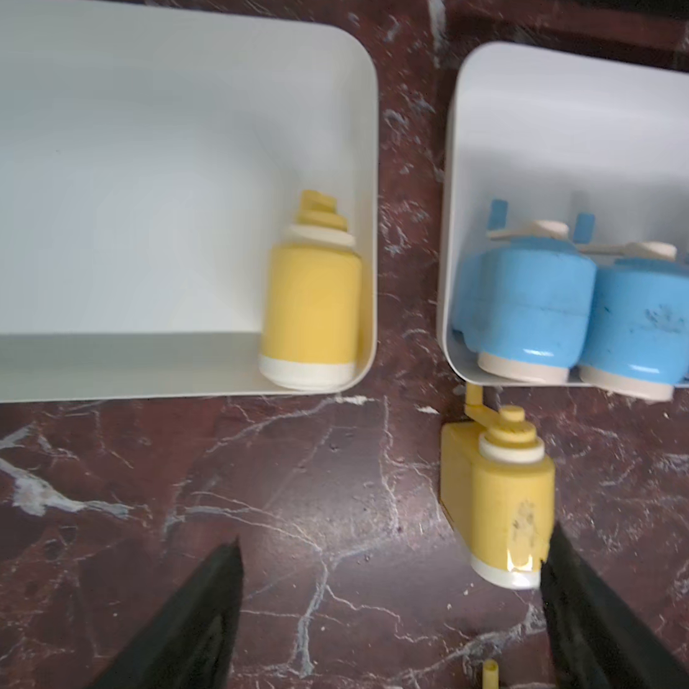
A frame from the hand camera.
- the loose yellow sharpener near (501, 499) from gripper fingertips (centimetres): 13.8
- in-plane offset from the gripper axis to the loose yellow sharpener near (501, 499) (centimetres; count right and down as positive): (5.7, 8.6)
